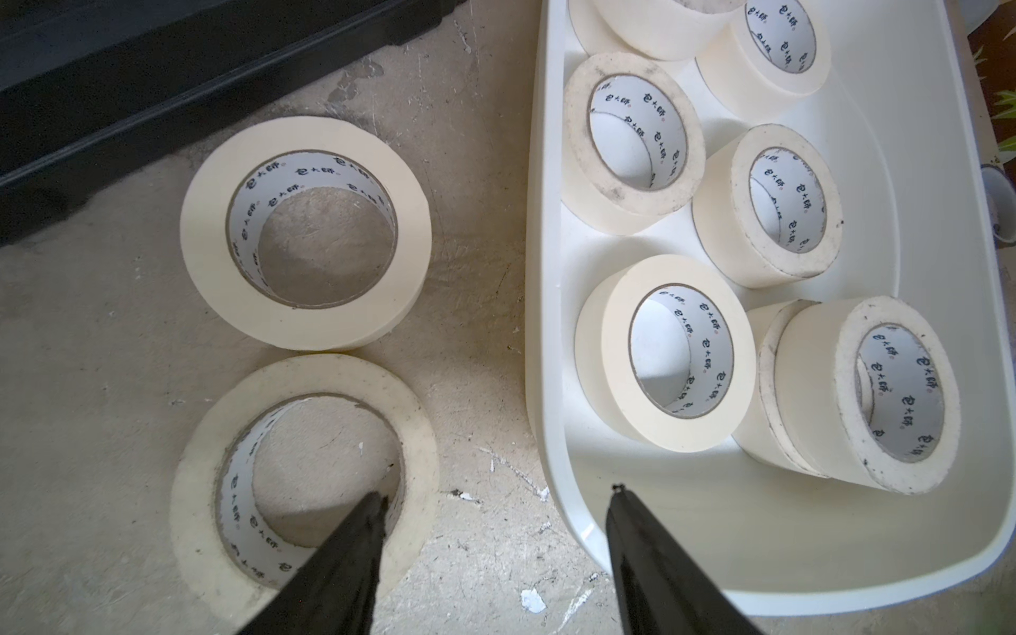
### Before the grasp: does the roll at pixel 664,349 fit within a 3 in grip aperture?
No

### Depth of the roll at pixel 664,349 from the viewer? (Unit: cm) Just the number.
26.6

